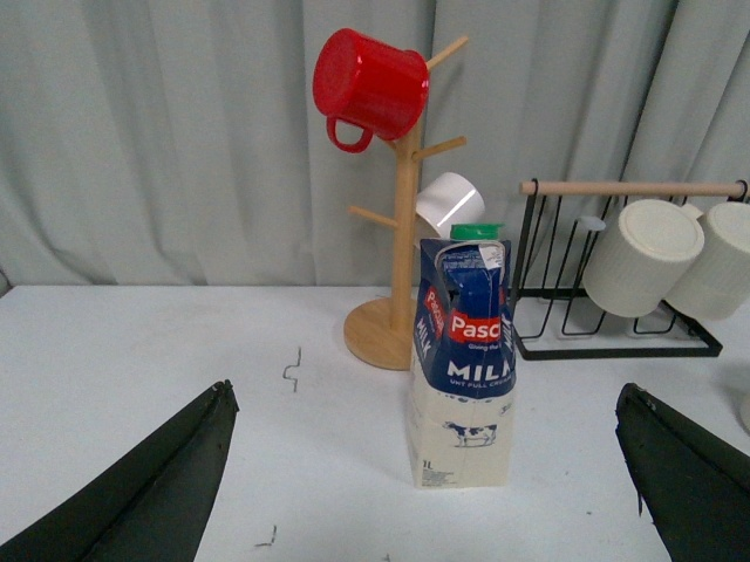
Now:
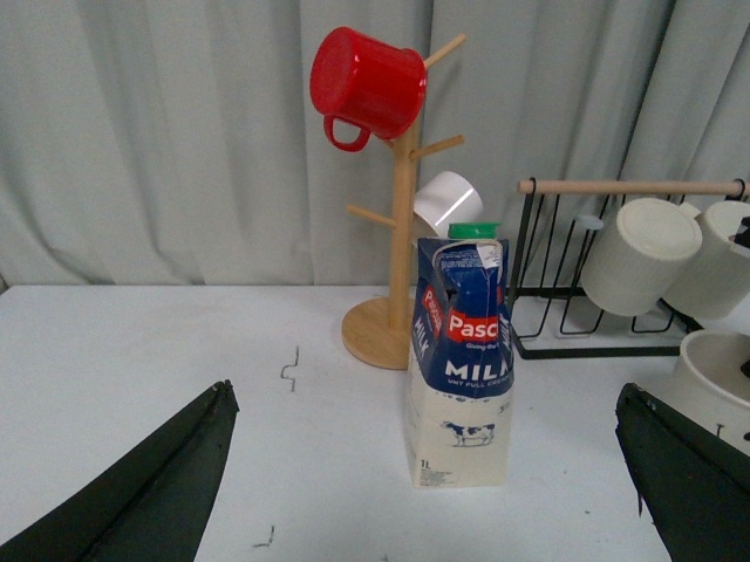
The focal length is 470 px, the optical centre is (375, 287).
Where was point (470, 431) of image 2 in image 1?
[472, 431]
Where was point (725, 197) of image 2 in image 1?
[728, 198]
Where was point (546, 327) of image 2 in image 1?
[548, 328]
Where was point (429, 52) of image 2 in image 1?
[431, 53]
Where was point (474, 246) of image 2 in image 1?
[476, 247]
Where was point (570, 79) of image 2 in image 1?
[572, 80]
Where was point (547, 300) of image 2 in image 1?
[549, 301]
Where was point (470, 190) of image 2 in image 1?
[472, 191]
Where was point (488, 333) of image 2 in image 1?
[490, 333]
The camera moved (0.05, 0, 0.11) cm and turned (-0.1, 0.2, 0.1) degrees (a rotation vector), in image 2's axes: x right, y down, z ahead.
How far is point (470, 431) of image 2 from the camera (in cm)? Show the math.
In image 1: (472, 431)
Lens distortion: small
Without the rotation = (472, 431) rotated by (0.1, -0.2, -0.1) degrees = (470, 430)
Parallax in y = 430 - 431 = -1 px, too small to triangulate
Depth by eye ≈ 31.6 cm
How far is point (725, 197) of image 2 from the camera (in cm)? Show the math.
In image 1: (728, 198)
Lens distortion: small
Without the rotation = (728, 198) rotated by (0.1, -0.2, -0.1) degrees = (725, 197)
Parallax in x = 725 - 725 = 0 px, too small to triangulate
Depth by eye ≈ 50.5 cm
